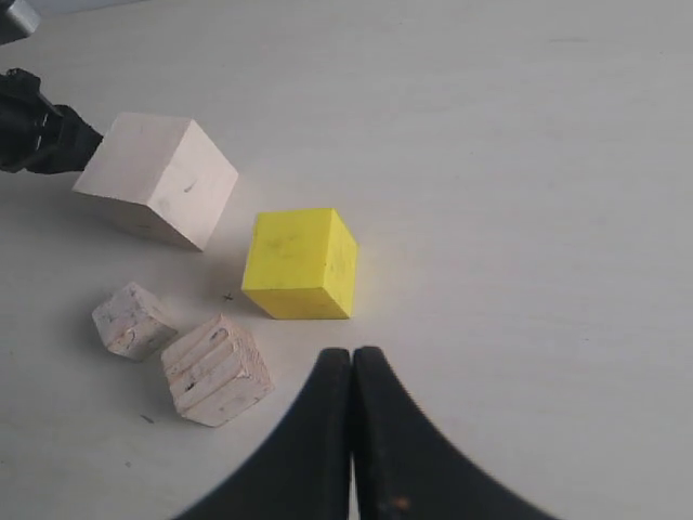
**Question:** Which one, the yellow cube at (299,276) or the base cube at (157,178), is closer to the gripper's fingertips?
**Answer:** The yellow cube

**Question:** How should the gripper move sideways to get away from the smallest cube at (133,325): to the left or to the right?
**Answer:** Right

**Question:** In the wrist camera image, which vertical direction is the smallest cube at (133,325) from the base cube at (157,178)? Reply with down or up.
**Answer:** Down

**Question:** If the gripper moves 10cm straight forward, do its fingertips undershoot the position level with the smallest cube at (133,325)?
**Answer:** Yes

